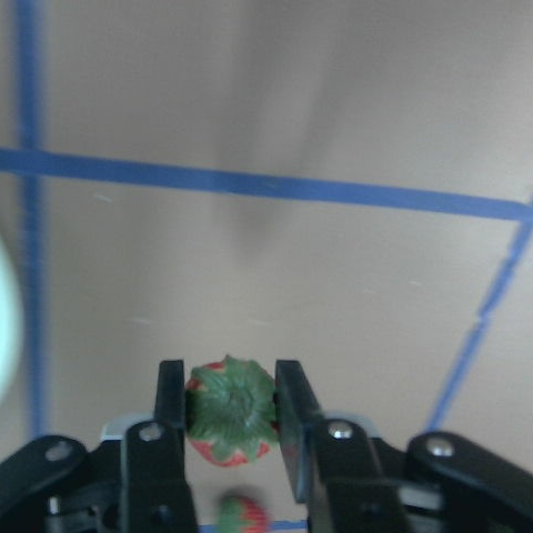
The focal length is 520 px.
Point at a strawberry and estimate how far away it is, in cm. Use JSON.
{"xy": [231, 391], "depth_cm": 14.9}
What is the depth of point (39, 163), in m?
0.205
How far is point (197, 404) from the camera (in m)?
0.145
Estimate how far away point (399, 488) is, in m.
0.098
